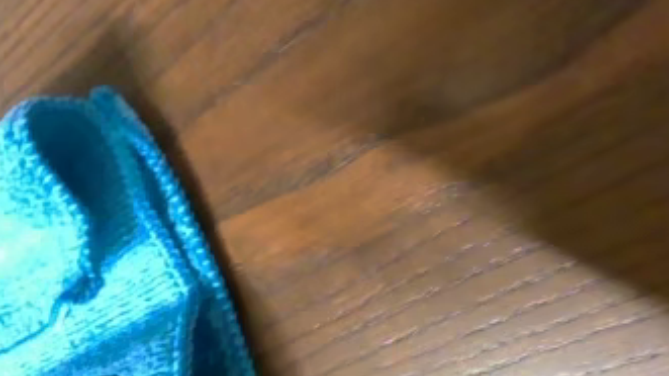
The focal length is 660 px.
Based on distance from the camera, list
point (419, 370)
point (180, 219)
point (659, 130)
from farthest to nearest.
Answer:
1. point (180, 219)
2. point (419, 370)
3. point (659, 130)

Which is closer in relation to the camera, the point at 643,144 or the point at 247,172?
the point at 643,144

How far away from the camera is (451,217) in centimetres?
13.3

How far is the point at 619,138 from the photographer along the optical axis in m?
0.12

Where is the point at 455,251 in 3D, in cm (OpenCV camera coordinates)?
(2.3, 1.3, 13.3)

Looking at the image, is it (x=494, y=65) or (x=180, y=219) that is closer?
(x=494, y=65)

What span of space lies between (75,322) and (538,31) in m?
0.13

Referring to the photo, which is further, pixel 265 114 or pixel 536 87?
pixel 265 114

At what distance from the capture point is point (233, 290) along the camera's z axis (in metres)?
0.16

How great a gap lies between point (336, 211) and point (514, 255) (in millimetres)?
38

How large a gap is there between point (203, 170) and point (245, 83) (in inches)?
0.98

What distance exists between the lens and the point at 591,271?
0.400ft

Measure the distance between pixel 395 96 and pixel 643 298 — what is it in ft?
0.19

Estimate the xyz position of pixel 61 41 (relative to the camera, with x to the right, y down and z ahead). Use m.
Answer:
(-0.080, -0.043, 0.184)

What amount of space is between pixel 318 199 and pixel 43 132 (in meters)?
0.07

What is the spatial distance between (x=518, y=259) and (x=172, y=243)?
0.08 m

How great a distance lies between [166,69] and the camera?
0.17m

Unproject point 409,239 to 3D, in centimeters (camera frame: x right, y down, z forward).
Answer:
(1.5, 1.1, 13.8)

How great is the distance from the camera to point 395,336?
0.463ft

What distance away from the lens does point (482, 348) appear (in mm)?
133

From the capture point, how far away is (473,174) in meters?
0.13

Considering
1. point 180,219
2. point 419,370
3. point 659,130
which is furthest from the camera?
point 180,219

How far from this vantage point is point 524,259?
0.417ft
